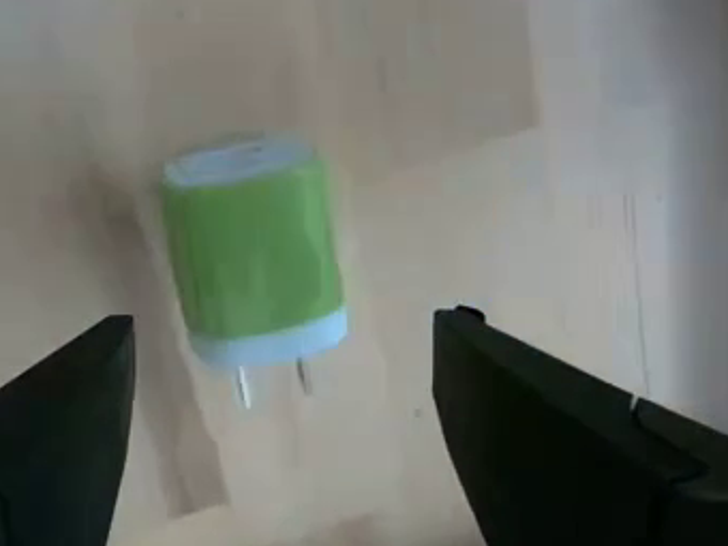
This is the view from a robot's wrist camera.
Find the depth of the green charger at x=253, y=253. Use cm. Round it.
13cm
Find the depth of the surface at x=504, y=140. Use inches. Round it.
7in
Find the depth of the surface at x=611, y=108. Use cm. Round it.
17cm
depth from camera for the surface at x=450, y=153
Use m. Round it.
0.16m
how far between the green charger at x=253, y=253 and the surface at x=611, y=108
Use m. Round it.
0.10m
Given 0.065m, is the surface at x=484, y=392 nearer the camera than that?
no
